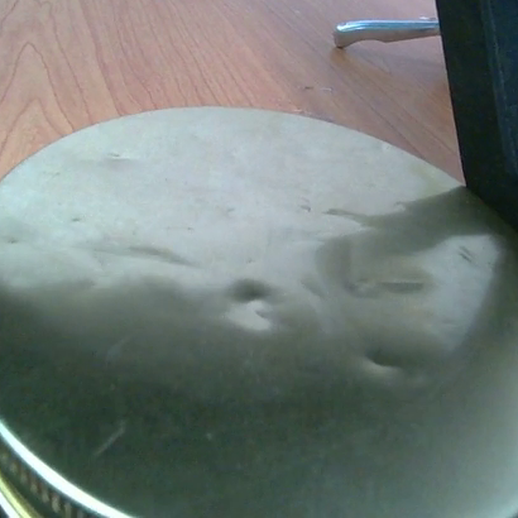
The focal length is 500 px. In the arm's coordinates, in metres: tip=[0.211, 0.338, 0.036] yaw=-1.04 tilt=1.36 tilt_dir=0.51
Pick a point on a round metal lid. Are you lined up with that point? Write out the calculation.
Round metal lid: pixel (225, 312)
Where the gripper would land if lowered vertically: (250, 389)
Gap right in the image ≈ -0.007 m
Gap up in the image ≈ -0.014 m, after correcting for the viewing angle (in raw pixels, the point is above the landing spot)
Image right, in the arm's axes = (cos(yaw), sin(yaw)) = (cos(-1.04), sin(-1.04)) = (0.506, -0.862)
Image up, in the arm's axes = (-sin(yaw), cos(yaw)) = (0.862, 0.506)
Move = gap right × image right + gap up × image up = -0.007 × (0.506, -0.862) + (-0.014) × (0.862, 0.506) = (-0.016, -0.001) m
Target = tip + move = (0.211, 0.338) + (-0.016, -0.001) = (0.195, 0.337) m
Length of the move = √((-0.016)² + (-0.001)²) = 0.016 m
Lined up (within 0.02 m)? 0.016 < 0.02, so yes
